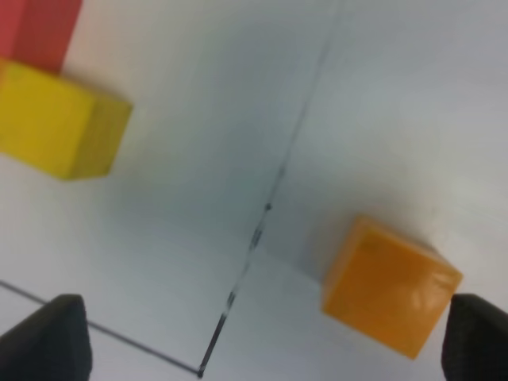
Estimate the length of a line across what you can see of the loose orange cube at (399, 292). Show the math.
Actual size: about 5.1 cm
Endpoints: (335, 258), (440, 314)
Size in the image = sqrt((440 - 335)^2 + (314 - 258)^2) = 119 px
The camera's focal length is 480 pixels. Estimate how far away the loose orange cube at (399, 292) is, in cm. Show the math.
Depth = focal length * actual size / size in the image = 480 * 5.1 / 119 = 20.6 cm
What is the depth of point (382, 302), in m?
0.198
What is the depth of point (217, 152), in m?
0.244
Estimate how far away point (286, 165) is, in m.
0.238
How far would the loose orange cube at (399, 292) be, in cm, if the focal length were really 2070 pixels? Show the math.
Depth = focal length * actual size / size in the image = 2070 * 5.1 / 119 = 88.7 cm
